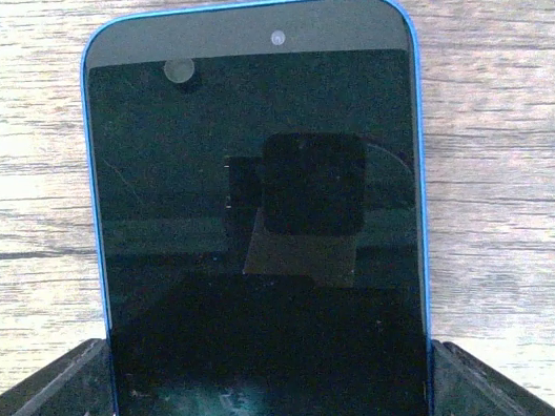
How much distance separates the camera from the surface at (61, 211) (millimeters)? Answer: Approx. 109 mm.
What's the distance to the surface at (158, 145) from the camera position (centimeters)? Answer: Approx. 8.8 cm.
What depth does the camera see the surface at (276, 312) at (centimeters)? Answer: Approx. 8.7 cm.
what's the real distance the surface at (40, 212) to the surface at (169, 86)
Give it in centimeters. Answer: Approx. 5.5 cm.
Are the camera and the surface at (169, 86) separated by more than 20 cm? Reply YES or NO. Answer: NO.
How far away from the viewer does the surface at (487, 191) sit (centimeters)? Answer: Approx. 10.5 cm.
